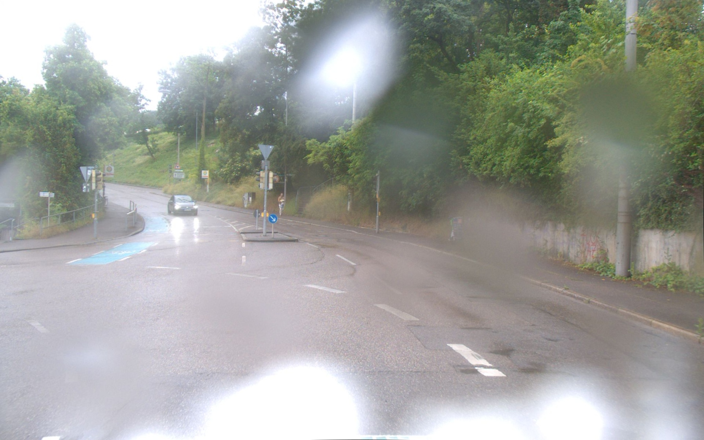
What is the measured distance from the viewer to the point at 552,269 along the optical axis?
628 inches

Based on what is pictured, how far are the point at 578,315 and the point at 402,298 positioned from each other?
123 inches

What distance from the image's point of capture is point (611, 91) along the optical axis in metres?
14.4

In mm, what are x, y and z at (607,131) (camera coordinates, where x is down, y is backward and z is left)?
(-2022, -14685, -6180)

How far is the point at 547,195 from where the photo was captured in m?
18.9

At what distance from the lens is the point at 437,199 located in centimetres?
3095

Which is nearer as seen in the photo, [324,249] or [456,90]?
[324,249]

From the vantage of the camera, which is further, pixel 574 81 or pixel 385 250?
pixel 385 250

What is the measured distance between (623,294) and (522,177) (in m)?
7.74

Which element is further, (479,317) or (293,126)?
(293,126)

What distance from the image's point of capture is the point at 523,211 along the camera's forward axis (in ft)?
69.3

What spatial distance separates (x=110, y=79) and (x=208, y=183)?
127ft

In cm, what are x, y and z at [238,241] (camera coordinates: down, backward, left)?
(108, -2645, 532)

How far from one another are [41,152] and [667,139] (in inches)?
1231

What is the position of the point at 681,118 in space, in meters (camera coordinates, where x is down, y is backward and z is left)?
(-1.72, -10.89, -5.95)

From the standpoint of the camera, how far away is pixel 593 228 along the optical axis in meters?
16.3

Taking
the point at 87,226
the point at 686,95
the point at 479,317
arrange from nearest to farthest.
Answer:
1. the point at 479,317
2. the point at 686,95
3. the point at 87,226

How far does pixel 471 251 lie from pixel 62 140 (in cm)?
2524

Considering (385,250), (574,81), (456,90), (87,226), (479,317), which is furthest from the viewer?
(87,226)

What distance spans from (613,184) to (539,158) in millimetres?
3294

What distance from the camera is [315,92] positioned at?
193 feet

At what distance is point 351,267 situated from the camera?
16.9 meters

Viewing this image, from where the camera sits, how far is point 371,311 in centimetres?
966
